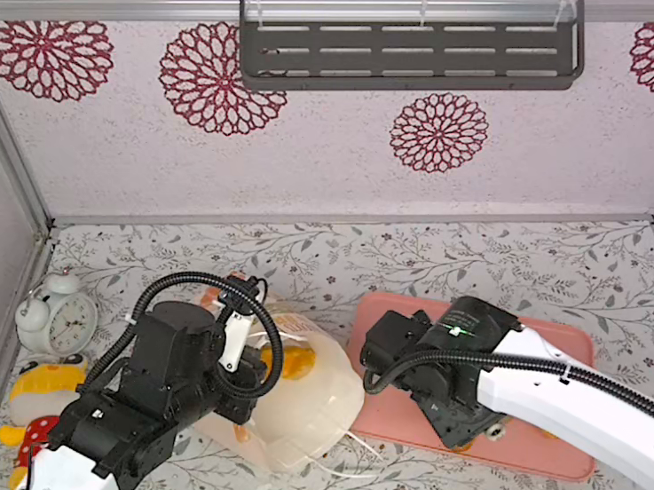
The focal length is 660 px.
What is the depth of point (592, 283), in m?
1.151
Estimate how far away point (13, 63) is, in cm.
103.4
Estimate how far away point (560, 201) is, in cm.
127.3
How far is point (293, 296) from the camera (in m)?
1.138
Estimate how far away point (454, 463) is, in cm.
93.4
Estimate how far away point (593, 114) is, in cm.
112.1
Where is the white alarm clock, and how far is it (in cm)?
(61, 320), 99.9 cm
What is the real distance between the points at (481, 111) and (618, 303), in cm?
39.9
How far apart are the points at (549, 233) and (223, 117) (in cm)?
62.9
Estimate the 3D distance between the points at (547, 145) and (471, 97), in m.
0.179
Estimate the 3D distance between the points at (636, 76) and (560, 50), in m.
0.198
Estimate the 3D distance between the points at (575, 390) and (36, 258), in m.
1.052
